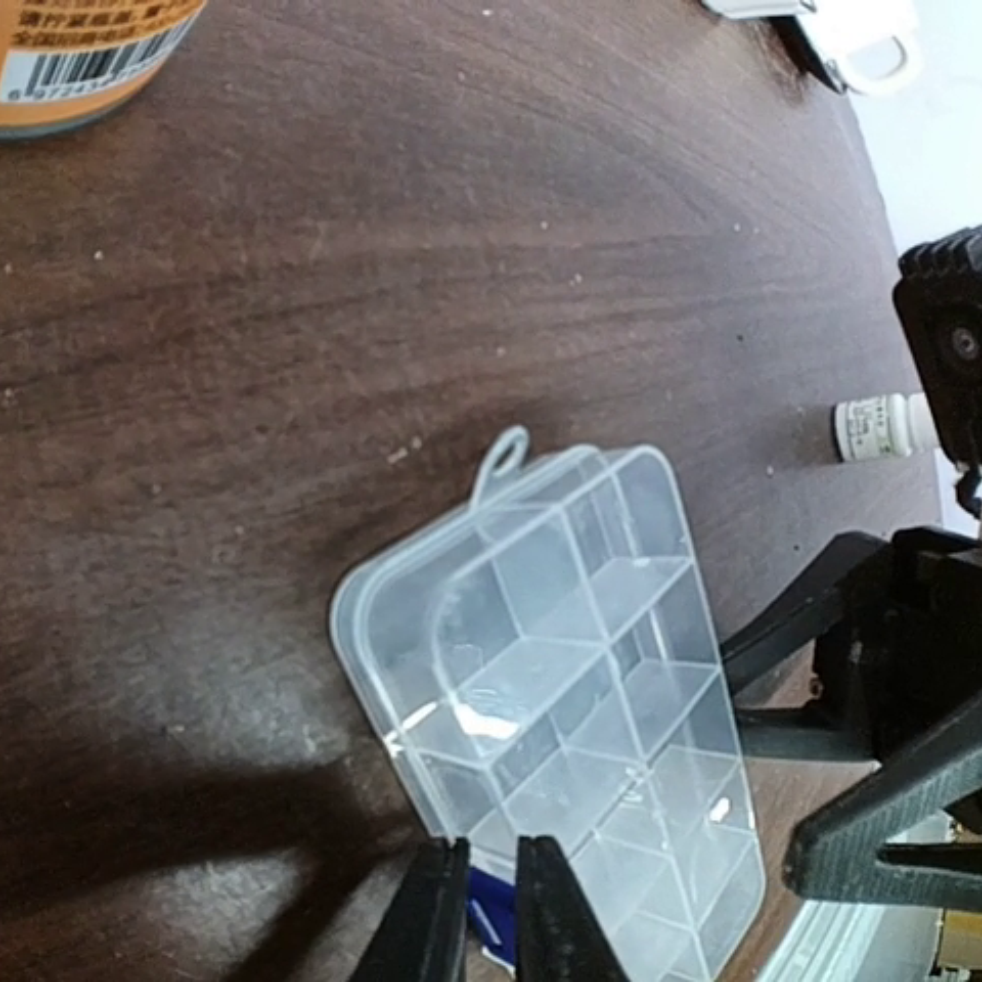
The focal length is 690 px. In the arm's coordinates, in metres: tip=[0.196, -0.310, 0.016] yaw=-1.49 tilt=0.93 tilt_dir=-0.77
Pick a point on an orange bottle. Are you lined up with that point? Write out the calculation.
Orange bottle: at (17, 70)
Spot straight below the gripper: (419, 841)
Gap right in the picture ≈ -0.075 m
Gap up in the picture ≈ 0.093 m
Picture right, in the arm's axes = (cos(yaw), sin(yaw)) = (cos(-1.49), sin(-1.49)) = (0.081, -0.997)
Picture up, in the arm's axes = (-sin(yaw), cos(yaw)) = (0.997, 0.081)
Move = gap right × picture right + gap up × picture up = -0.075 × (0.081, -0.997) + 0.093 × (0.997, 0.081) = (0.087, 0.082) m
Goal = tip + move = (0.196, -0.310) + (0.087, 0.082) = (0.283, -0.228) m
Length of the move = √(0.087² + 0.082²) = 0.120 m
Lined up (within 0.02 m)? 0.120 ≥ 0.02, so no
